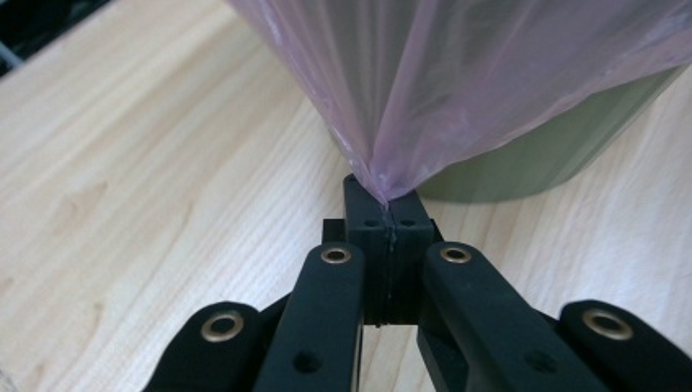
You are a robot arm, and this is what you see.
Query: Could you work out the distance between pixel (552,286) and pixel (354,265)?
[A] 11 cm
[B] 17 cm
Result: A
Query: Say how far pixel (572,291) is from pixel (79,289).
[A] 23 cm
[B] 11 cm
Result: A
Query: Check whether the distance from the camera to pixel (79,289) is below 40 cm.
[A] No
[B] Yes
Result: B
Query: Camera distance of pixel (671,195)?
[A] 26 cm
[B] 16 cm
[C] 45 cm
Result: B
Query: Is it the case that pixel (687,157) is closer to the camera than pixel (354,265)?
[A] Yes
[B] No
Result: B
